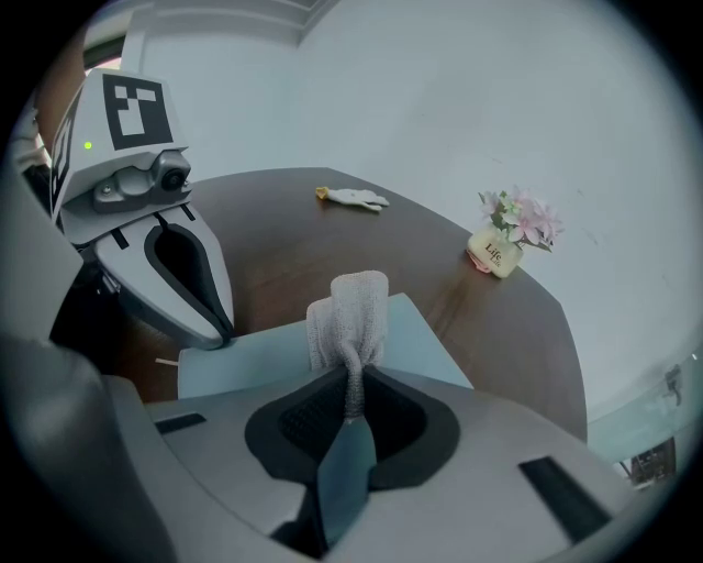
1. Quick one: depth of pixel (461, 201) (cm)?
49.3 centimeters
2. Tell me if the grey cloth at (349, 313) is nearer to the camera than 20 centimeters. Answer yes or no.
yes
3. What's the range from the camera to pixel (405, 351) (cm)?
14.0 centimeters
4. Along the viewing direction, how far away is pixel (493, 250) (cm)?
29.3 centimeters
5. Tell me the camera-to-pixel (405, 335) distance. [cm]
15.1 centimeters
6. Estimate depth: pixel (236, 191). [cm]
38.0 centimeters
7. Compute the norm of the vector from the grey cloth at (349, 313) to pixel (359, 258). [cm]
14.0 centimeters
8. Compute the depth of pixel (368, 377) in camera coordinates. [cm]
9.4 centimeters
